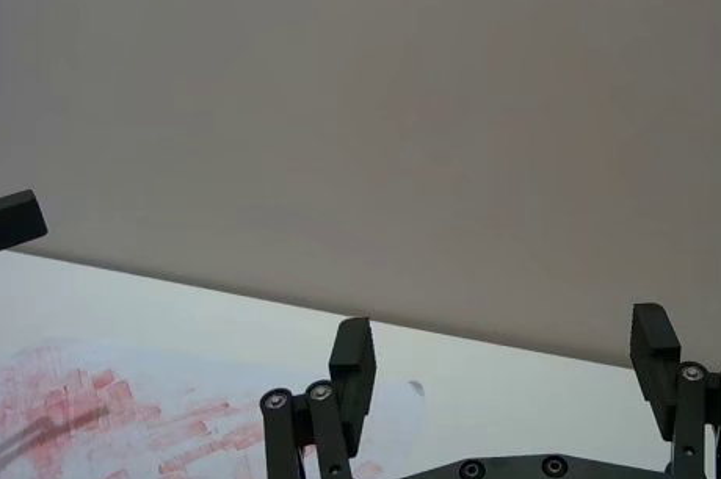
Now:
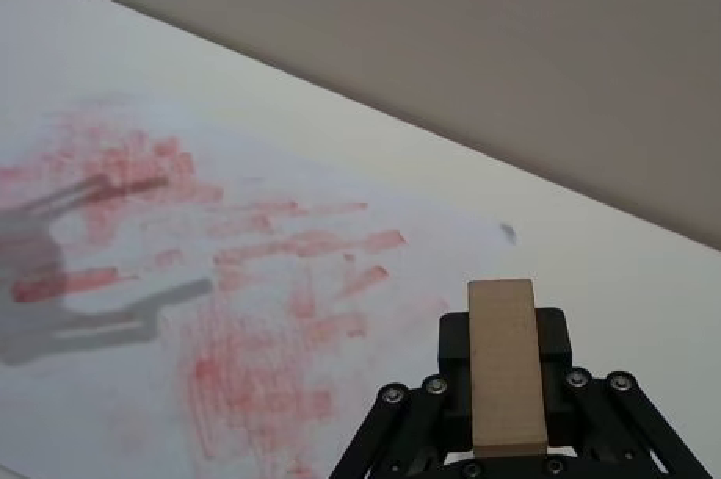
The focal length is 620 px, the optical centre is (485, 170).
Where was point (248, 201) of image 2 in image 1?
[185, 411]
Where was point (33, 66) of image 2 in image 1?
out of view
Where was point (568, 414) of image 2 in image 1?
moved
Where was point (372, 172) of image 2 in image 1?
[293, 362]
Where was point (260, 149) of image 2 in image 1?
[191, 362]
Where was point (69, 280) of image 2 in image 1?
out of view
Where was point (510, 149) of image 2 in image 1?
[411, 316]
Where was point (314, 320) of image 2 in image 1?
out of view
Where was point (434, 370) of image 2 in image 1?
out of view
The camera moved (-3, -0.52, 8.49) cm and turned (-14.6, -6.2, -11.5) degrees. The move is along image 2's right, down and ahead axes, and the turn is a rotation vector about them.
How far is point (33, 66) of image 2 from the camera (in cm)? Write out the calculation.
Match in image 1: out of view, so can't triangulate
Depth by eye ≈ 41.4 cm
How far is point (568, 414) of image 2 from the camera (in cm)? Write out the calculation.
Match in image 1: it moved, so can't triangulate
Depth by eye ≈ 13.9 cm
